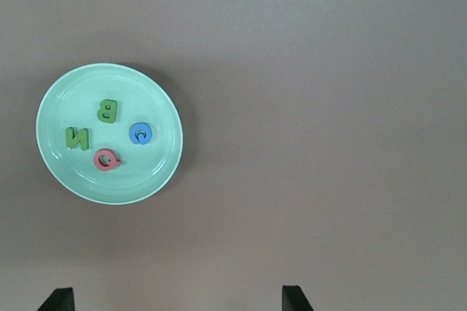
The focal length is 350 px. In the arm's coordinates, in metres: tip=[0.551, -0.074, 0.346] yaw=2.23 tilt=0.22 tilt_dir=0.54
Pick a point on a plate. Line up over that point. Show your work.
Plate: at (110, 133)
Going straight down, the gripper lands at: (197, 124)
Error right in the picture: about -0.124 m
Error up in the picture: about -0.011 m
Picture right, in the arm's axes = (cos(yaw), sin(yaw)) = (cos(2.23), sin(2.23)) = (-0.612, 0.790)
Picture up, in the arm's axes = (-sin(yaw), cos(yaw)) = (-0.790, -0.612)
Move = error right * picture right + error up * picture up = -0.124 * (-0.612, 0.790) + (-0.011) * (-0.790, -0.612) = (0.085, -0.091) m
Target = tip + move = (0.551, -0.074) + (0.085, -0.091) = (0.636, -0.165) m
Distance to move = sqrt(0.085^2 + (-0.091)^2) = 0.125 m
Already lined up (within 0.02 m)? 0.125 >= 0.02, so no
